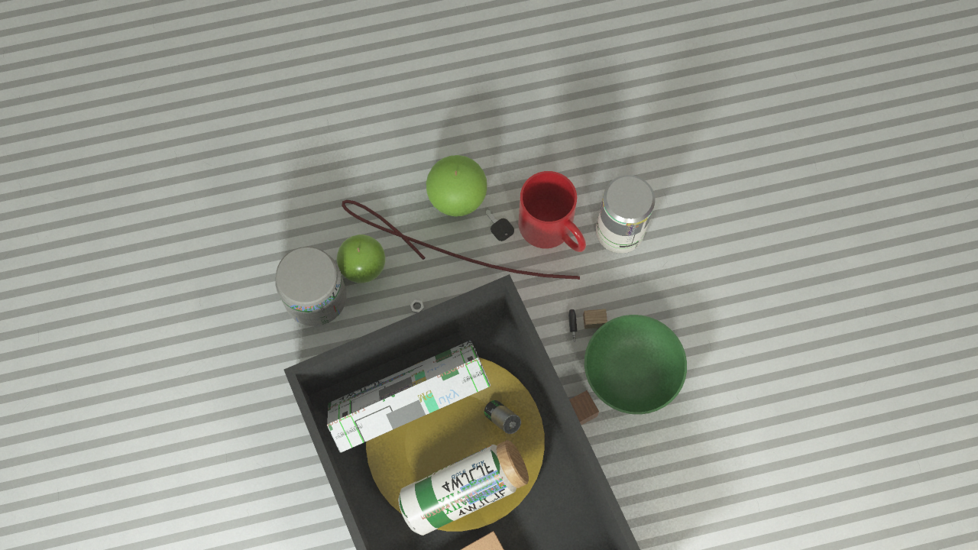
**The bowl seen at (635, 364) is how far from the camera?**
About 163 centimetres

**Can you tell how far the mug seen at (549, 205) is from the camera?**
About 171 centimetres

**Is the can seen at (624, 214) less than 110 centimetres out from the lens?**
No

**How far does the spot at pixel (684, 399) lie from the point of view of this shot?**
About 162 centimetres

**What's the depth of the spot at pixel (448, 378) in this frame?**
About 150 centimetres

**Along the viewing direction, how far away is the spot at pixel (546, 502)?**
About 158 centimetres

**How far is the spot at pixel (296, 351) from me, looking through this camera?**
About 164 centimetres

